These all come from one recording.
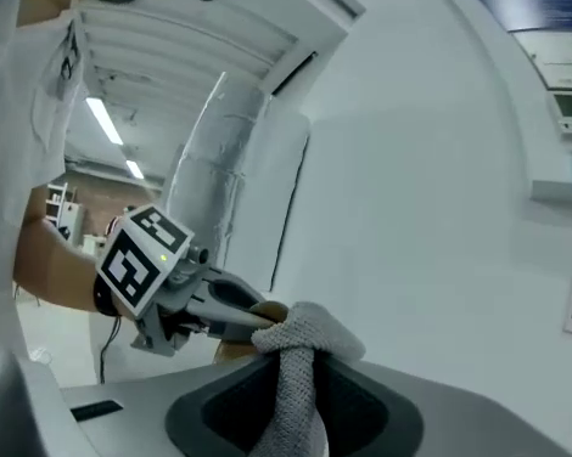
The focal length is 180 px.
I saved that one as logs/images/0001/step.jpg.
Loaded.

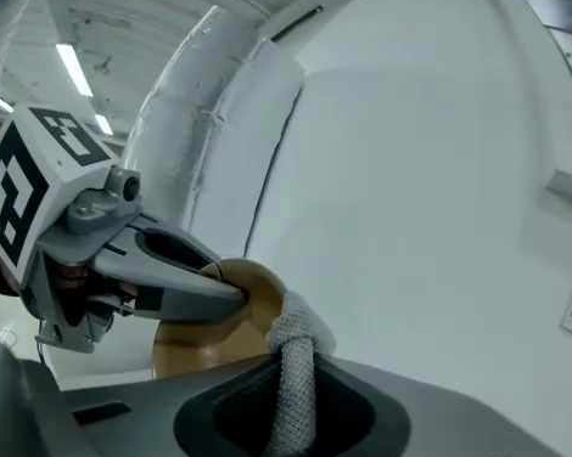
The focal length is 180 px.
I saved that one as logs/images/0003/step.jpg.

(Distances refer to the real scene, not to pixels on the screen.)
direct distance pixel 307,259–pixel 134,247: 332 mm
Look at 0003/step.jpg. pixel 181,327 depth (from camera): 115 mm
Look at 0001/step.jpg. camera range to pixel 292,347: 84 mm
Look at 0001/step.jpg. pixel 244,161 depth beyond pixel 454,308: 360 mm
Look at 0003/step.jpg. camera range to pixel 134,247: 96 mm
